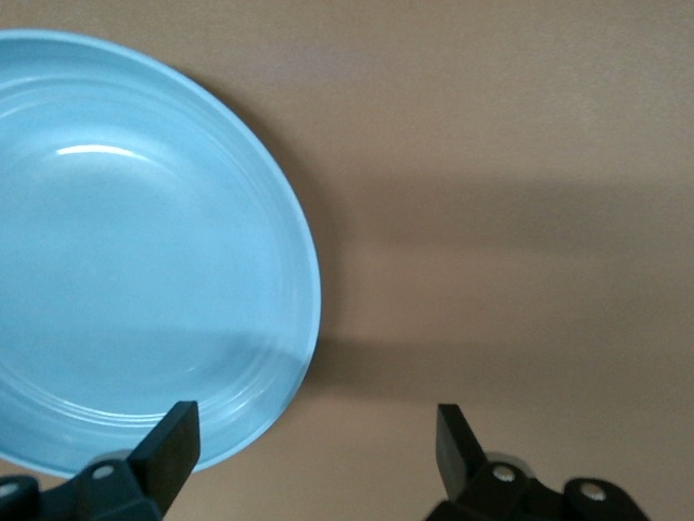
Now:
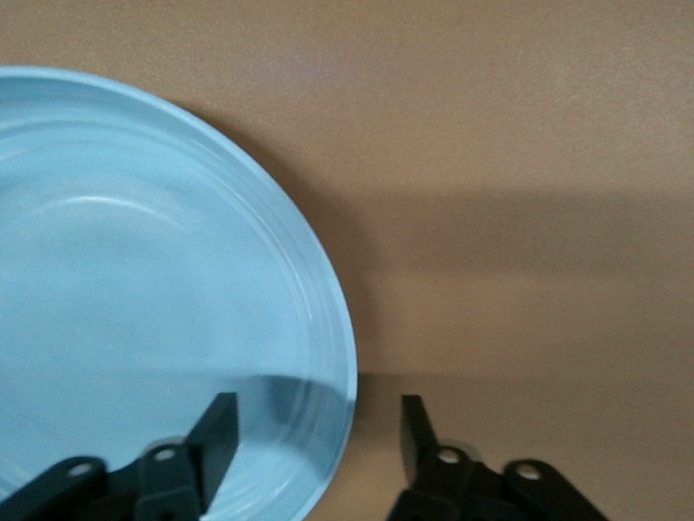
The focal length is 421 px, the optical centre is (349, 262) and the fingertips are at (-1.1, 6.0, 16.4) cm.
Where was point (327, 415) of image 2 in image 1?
[284, 369]
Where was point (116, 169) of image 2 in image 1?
[119, 124]
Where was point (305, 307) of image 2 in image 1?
[283, 274]
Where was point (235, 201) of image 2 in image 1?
[230, 162]
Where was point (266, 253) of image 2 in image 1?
[256, 217]
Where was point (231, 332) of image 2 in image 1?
[215, 291]
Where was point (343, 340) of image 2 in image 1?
[311, 305]
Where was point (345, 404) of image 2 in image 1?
[301, 364]
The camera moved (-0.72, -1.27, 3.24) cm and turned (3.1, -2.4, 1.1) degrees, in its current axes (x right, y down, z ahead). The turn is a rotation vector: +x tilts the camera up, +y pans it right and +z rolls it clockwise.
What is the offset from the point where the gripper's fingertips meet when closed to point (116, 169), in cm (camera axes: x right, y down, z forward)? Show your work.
Same point in image 1: (119, 124)
Lens distortion: small
Corrected for the turn = (119, 124) rotated by (-3.1, 2.4, -1.1) degrees = (142, 156)
Shift in x = 142 − 116 = 26 px
Pixels from centre = 142 − 349 = -207 px
Depth = (focal length × move right − pixels from centre × move ahead) ÷ shift = (421 × (-0.72) − (-207) × 3.24) ÷ 26 = (-303.12 − (-670.68)) ÷ 26 = 367.56 ÷ 26 = 14.1 cm
Right of the camera = (x − centre x) × depth ÷ focal length = (116 − 349) × 14.1 ÷ 421 = -7.8 cm
Down from the camera = (y − centre y) × depth ÷ focal length = (169 − 262) × 14.1 ÷ 421 = -3.1 cm
From the fingertips = (right, down, depth) − fingertips = (-7.8, -3.1, 14.1) − (-1.1, 6.0, 16.4) = (-6.7, -9.1, -2.3) cm
Between the fingers? no
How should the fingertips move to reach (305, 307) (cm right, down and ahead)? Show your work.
Same point in image 1: (283, 274)
Lens distortion: small
Corrected for the turn = (283, 274) rotated by (-3.1, 2.4, -1.1) degrees = (301, 298)
Shift in y = 298 − 307 = -9 px, too small to triangulate
Estimated depth ≈ 15.4 cm
Right of the camera = (x − centre x) × depth ÷ focal length = (305 − 349) × 15.4 ÷ 421 = -1.6 cm
Down from the camera = (y − centre y) × depth ÷ focal length = (307 − 262) × 15.4 ÷ 421 = 1.6 cm
From the fingertips = (right, down, depth) − fingertips = (-1.6, 1.6, 15.4) − (-1.1, 6.0, 16.4) = (-0.5, -4.4, -1.0) cm
Between the fingers? no
